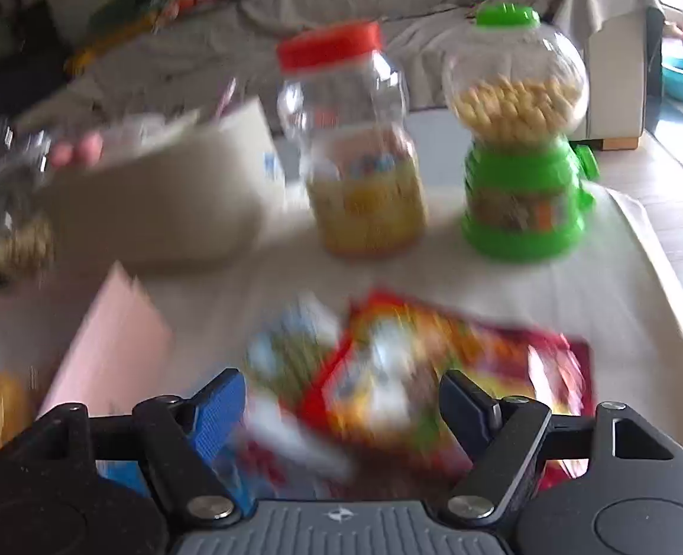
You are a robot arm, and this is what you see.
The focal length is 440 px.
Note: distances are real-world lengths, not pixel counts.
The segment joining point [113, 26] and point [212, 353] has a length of 223 cm.
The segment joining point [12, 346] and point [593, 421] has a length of 39 cm.
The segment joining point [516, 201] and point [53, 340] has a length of 33 cm.
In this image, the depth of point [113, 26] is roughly 173 cm.
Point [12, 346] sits 29 cm from the camera.
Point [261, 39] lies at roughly 171 cm from the camera.
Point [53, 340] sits 28 cm from the camera.
